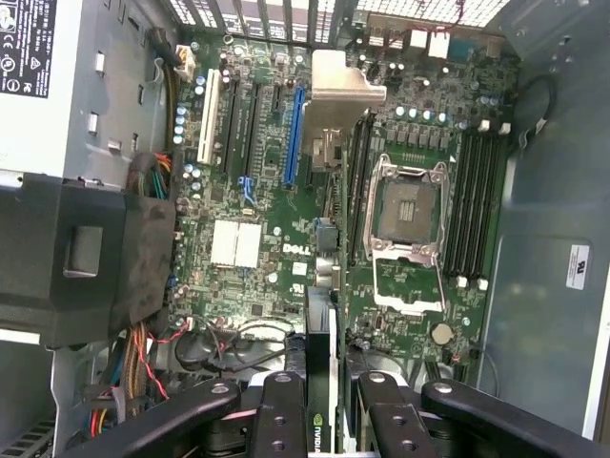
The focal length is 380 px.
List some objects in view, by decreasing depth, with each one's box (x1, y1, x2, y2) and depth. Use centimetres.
green motherboard: [171, 34, 518, 361]; 36.0 cm
colored wire bundle: [162, 63, 179, 150]; 34.5 cm
colored wire bundle: [152, 154, 172, 199]; 32.8 cm
colored wire bundle: [134, 323, 169, 400]; 29.9 cm
colored wire bundle: [120, 324, 146, 417]; 28.8 cm
metal computer case: [486, 0, 610, 438]; 27.3 cm
colored wire bundle: [90, 390, 111, 438]; 26.4 cm

